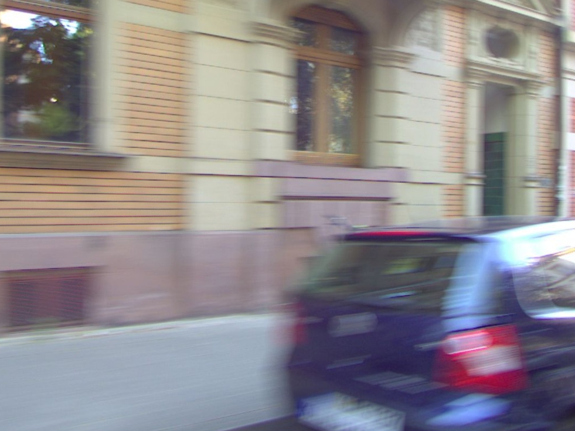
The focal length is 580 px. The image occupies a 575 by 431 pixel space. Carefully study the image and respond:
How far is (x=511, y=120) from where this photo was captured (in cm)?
1037

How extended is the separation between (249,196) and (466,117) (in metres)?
4.31

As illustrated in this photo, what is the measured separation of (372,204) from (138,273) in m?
3.41

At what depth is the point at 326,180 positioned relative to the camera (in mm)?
7414

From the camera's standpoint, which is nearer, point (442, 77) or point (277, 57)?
point (277, 57)

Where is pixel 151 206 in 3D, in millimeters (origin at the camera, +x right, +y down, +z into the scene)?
(-1484, -93, 6142)

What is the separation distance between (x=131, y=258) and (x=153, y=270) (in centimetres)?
30

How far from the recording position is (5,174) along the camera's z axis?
17.0 feet

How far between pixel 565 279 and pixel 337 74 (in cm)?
605

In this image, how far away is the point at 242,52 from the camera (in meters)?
6.70

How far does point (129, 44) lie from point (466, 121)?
5646 mm

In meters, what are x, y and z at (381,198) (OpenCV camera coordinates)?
(1.23, -0.22, 8.02)

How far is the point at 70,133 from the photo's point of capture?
6192mm

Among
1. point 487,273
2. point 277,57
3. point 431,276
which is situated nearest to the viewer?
point 487,273

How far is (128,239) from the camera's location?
592 cm

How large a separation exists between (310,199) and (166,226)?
75.4 inches

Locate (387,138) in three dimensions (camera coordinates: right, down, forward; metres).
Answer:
(1.34, -1.02, 8.16)

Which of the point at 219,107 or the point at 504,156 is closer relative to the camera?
the point at 219,107

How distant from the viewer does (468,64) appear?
916cm

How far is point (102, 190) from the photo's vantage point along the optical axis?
576 cm

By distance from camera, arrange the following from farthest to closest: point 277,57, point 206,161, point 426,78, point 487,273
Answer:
point 426,78 > point 277,57 > point 206,161 > point 487,273

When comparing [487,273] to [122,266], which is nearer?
[487,273]

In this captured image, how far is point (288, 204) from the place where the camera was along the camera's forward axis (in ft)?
23.2
